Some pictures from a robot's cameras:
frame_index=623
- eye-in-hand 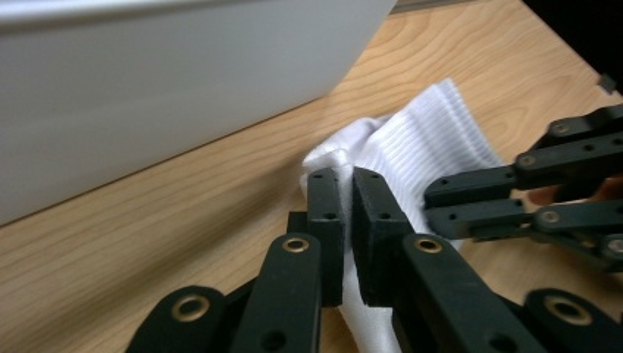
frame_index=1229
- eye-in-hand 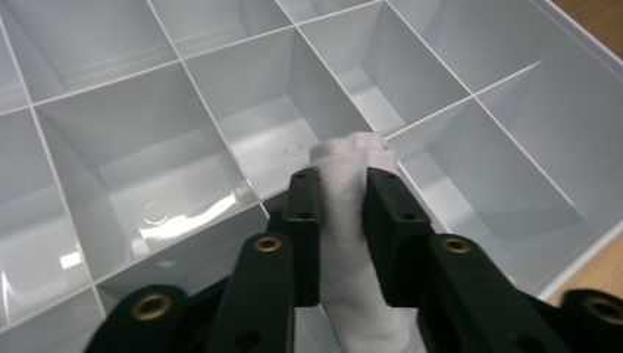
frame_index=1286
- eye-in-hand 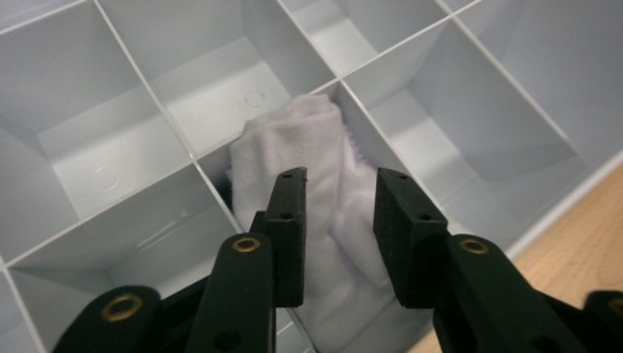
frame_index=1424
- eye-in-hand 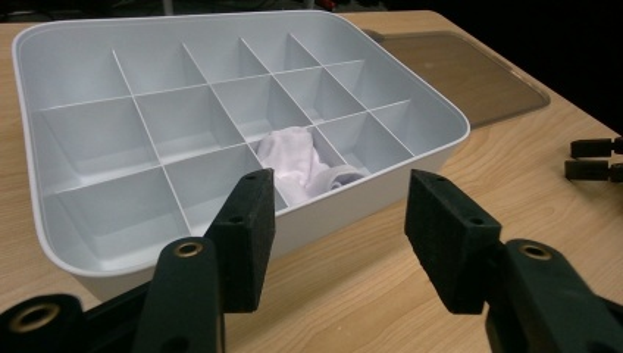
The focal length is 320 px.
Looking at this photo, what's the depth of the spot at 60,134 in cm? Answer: Its depth is about 25.6 cm.
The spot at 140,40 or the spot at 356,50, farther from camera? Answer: My answer is the spot at 356,50.
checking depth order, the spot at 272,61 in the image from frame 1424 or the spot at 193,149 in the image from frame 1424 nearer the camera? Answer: The spot at 193,149 in the image from frame 1424 is the nearer one.
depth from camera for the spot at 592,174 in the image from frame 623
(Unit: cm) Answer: Its depth is about 19.1 cm.
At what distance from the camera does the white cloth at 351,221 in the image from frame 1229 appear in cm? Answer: 11.2 cm or so.
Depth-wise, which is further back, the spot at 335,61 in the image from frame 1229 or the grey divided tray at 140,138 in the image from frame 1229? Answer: I think the spot at 335,61 in the image from frame 1229.
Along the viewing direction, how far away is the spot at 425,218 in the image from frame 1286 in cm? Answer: It's 7.7 cm away.
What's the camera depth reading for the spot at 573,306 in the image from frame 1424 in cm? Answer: It's roughly 5.3 cm from the lens.
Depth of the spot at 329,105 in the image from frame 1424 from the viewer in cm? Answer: The depth is 37.8 cm.
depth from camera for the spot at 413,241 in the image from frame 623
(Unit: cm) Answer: Estimated at 7.3 cm.
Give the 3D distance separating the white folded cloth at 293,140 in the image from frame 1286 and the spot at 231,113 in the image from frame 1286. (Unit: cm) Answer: Approximately 11.4 cm.
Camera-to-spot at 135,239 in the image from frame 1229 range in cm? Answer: 22.9 cm.
